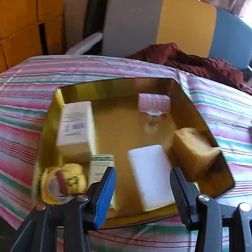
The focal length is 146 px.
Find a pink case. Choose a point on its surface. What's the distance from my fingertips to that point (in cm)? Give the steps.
Where the fingertips would meet: at (142, 170), depth ≈ 13.1 cm
Pink case: at (154, 103), depth ≈ 29.3 cm
Ahead = object depth − fingertip depth = 29.3 − 13.1 = 16.2 cm
Right of the fingertips ≈ 2.4 cm
Down from the fingertips ≈ -9.2 cm
Distance = √(ahead² + right² + down²) = √(16.2² + 2.4² + (-9.2)²) = 18.8 cm
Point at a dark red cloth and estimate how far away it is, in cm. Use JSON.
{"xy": [193, 64], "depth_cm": 57.3}
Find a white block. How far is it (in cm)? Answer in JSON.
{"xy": [151, 174], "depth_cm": 19.9}
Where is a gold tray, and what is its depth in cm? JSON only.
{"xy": [122, 89], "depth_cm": 32.4}
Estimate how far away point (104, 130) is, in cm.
27.5
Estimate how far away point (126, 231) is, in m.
0.165
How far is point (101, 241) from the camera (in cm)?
15.2
